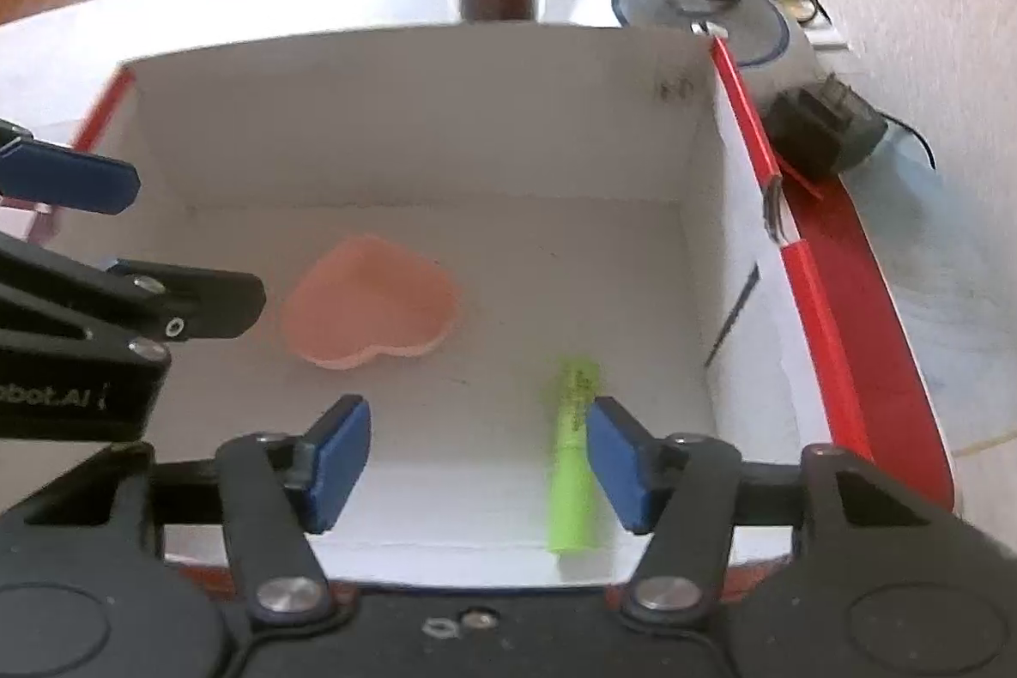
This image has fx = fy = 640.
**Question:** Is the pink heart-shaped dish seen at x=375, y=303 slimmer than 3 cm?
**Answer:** no

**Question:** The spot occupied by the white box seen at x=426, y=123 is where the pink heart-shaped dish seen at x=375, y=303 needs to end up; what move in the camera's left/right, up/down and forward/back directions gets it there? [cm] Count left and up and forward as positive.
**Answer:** -2, 8, 2

